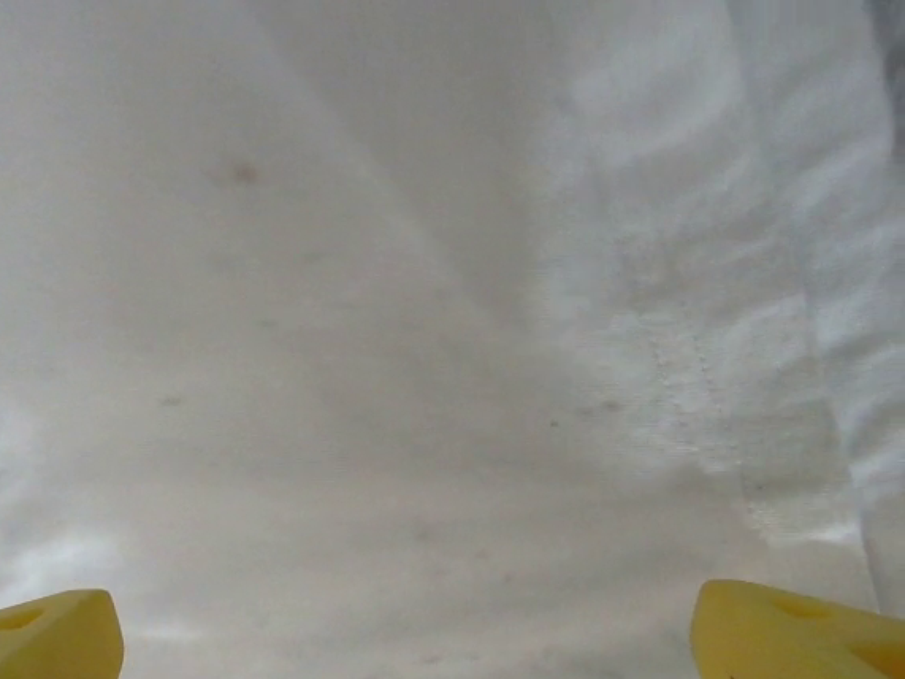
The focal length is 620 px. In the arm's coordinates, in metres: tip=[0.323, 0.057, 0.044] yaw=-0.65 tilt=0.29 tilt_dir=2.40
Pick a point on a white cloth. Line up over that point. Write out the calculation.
White cloth: pixel (392, 341)
Where the gripper would land: (453, 490)
Offset right in the picture ≈ -0.012 m
Offset up in the picture ≈ 0.030 m
Picture right, in the arm's axes = (cos(yaw), sin(yaw)) = (cos(-0.65), sin(-0.65)) = (0.796, -0.605)
Picture up, in the arm's axes = (-sin(yaw), cos(yaw)) = (0.605, 0.796)
Move = offset right × picture right + offset up × picture up = -0.012 × (0.796, -0.605) + 0.030 × (0.605, 0.796) = (0.009, 0.031) m
Target = tip + move = (0.323, 0.057) + (0.009, 0.031) = (0.332, 0.088) m
Distance to move = √(0.009² + 0.031²) = 0.032 m
Lined up to begin with (within 0.02 m)? 0.032 ≥ 0.02, so no
